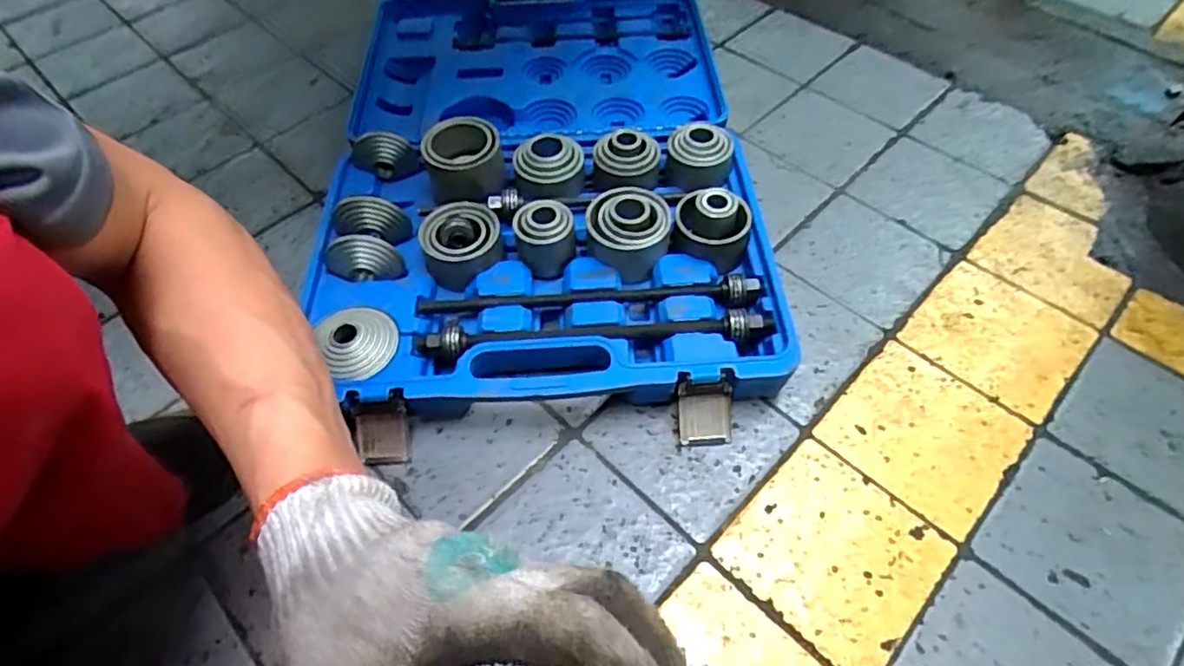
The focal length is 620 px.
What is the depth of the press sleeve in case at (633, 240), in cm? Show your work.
Endpoints: (628, 187), (628, 283)
Actual size ≈ 10.1 cm
Size in the image = 283 − 187 = 96 px
Distance = focal length × actual size / size in the image = 620 × 10.1 / 96 = 65.2 cm
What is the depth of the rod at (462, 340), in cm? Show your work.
Endpoints: (416, 343), (774, 325)
Actual size ≈ 34.5 cm
Size in the image = √((774 − 416)² + (343 − 325)²) = 358 px
Distance = focal length × actual size / size in the image = 620 × 34.5 / 358 = 59.7 cm
